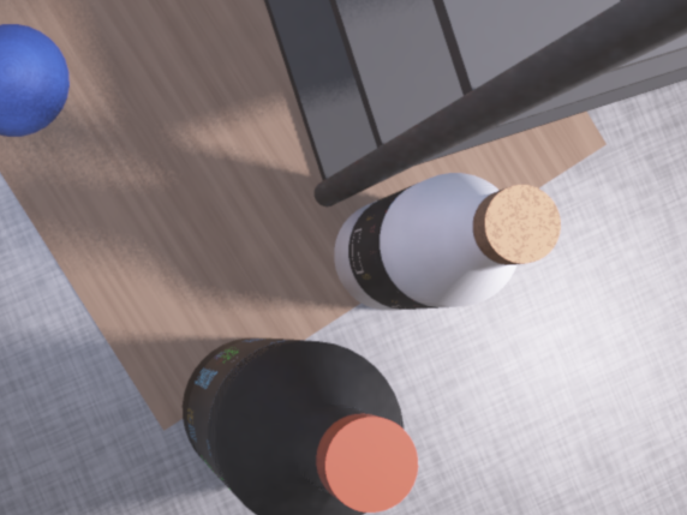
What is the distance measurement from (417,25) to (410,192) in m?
0.073

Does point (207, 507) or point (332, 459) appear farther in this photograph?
point (207, 507)

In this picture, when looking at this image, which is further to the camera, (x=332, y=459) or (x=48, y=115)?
(x=48, y=115)

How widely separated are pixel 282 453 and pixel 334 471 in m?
0.070

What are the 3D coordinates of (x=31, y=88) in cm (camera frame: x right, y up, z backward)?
(-15.2, 8.2, -66.2)

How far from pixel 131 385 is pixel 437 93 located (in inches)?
9.38

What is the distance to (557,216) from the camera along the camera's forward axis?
52.2 centimetres

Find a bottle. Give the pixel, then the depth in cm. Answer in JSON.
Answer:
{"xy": [299, 431], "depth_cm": 48.5}

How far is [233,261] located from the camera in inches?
28.74

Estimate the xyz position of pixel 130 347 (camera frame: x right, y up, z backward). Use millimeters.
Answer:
(-112, -47, -717)

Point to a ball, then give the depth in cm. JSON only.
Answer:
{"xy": [12, 79], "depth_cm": 65.7}

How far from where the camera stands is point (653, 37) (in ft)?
1.027

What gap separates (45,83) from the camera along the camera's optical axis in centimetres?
66.6

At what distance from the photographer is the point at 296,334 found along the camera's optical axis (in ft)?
2.409

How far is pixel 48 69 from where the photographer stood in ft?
2.189

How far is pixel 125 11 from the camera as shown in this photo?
0.726m

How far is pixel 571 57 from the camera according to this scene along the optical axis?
1.164 feet

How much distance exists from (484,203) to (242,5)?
26.4 cm
